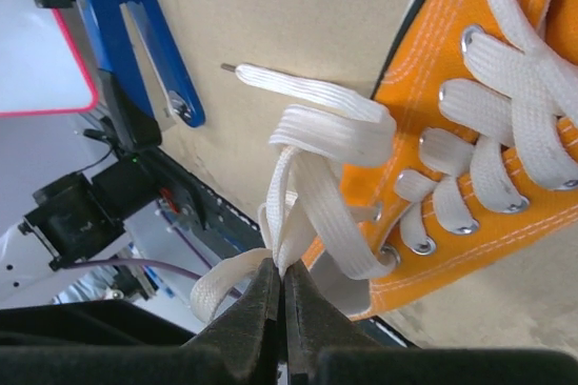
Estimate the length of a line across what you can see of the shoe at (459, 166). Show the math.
Physical size ~ 7.4 cm
Edge pixels: (398, 37), (502, 256)
Size in pixels = sqrt((502 - 398)**2 + (256 - 37)**2) = 242 px
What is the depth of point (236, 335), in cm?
8.3
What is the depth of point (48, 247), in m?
0.46
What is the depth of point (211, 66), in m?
0.30
